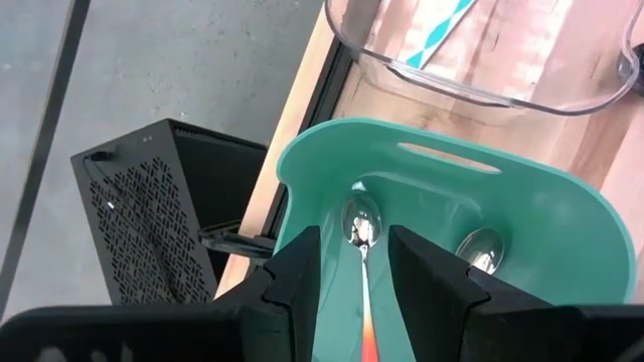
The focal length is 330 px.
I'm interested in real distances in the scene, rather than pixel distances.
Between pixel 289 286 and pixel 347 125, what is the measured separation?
0.121m

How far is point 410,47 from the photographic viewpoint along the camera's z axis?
282 mm

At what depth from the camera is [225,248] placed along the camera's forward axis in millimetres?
278

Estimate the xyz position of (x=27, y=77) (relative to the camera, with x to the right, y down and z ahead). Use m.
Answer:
(-1.240, -0.445, 1.345)

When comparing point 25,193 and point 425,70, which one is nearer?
point 425,70

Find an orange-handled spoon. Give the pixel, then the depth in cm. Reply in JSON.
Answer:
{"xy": [362, 236], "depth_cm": 27.7}

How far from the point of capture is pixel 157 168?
2.053 ft

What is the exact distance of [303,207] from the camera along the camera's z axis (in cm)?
22.9

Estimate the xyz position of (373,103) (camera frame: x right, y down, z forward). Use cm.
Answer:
(4.3, -7.2, 28.9)

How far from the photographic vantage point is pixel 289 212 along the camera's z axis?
0.682 feet

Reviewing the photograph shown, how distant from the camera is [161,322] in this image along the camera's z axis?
35 millimetres

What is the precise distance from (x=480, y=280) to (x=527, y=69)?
26.6 centimetres

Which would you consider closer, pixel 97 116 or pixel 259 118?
pixel 259 118

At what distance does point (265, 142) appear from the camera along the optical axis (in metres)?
1.173

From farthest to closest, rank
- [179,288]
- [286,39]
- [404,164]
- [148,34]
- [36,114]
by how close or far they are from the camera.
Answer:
[36,114] → [148,34] → [286,39] → [179,288] → [404,164]

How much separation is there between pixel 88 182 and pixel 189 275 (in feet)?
0.937

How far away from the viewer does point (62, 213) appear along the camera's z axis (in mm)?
1324

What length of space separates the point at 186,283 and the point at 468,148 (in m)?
0.605
